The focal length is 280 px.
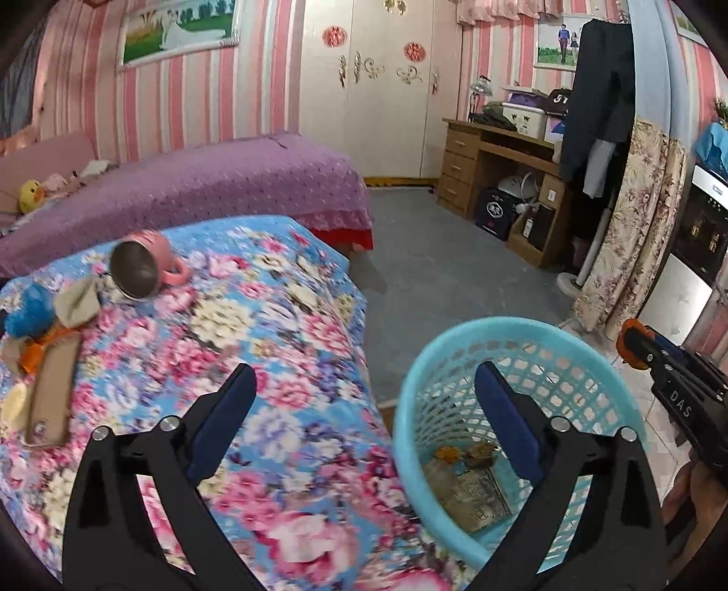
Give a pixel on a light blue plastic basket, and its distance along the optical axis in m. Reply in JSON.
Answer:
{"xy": [412, 396], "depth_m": 0.188}

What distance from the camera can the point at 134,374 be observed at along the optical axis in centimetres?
18.1

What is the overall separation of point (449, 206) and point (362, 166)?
2.854 feet

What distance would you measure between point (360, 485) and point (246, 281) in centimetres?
23.3

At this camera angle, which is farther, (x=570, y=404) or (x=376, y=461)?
(x=570, y=404)

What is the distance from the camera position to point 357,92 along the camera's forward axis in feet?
6.409

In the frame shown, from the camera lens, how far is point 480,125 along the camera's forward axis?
156.0cm

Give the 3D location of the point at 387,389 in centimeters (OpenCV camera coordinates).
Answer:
(7.0, 28.8, 77.8)

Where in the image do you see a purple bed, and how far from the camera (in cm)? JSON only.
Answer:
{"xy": [205, 182], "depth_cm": 81.8}

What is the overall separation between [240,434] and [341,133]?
2.429 metres

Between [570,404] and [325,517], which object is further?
[570,404]

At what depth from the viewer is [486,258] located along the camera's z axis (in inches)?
58.65

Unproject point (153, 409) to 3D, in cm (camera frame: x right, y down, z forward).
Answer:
(-16.4, 9.4, 15.9)

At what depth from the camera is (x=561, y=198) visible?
118.2 centimetres

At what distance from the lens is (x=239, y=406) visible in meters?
0.091

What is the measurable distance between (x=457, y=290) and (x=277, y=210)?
0.828m

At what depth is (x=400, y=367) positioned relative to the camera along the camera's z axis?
0.850 metres

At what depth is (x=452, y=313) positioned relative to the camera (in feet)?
3.545

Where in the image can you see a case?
[50, 396]

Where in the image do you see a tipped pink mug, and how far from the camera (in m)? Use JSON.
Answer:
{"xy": [146, 268], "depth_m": 0.268}

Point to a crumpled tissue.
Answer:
(80, 298)

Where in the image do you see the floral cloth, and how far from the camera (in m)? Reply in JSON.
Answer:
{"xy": [282, 409], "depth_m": 0.177}

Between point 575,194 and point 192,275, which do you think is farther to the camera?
point 575,194
